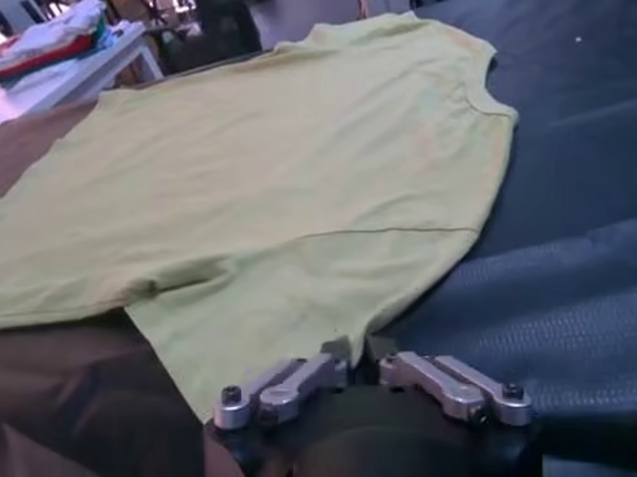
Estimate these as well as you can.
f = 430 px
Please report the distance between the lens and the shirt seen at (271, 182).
38.2 cm or so.

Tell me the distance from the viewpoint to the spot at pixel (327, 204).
Somewhere near 33.3 cm.

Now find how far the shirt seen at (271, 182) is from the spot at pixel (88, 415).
About 22.1 cm, straight-line.

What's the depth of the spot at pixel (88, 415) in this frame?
Maybe 26.2 cm.

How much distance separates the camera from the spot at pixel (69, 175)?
Around 53.6 cm.

